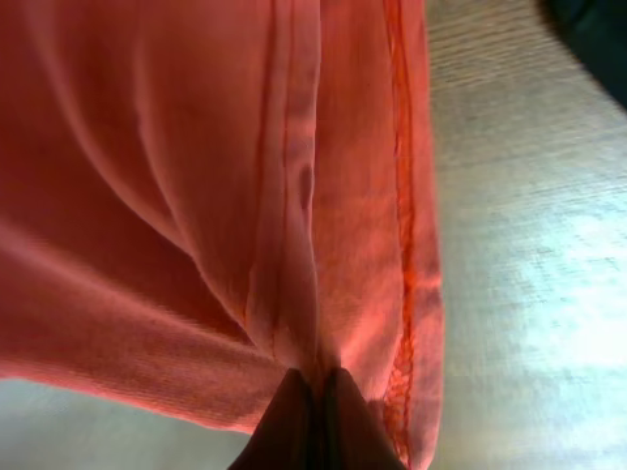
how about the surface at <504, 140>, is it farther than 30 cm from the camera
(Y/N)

N.

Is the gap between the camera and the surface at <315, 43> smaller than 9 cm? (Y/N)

N.

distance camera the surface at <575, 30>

14.9 cm.

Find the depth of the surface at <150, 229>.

18.7 cm.

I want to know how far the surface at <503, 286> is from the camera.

19.6 cm.

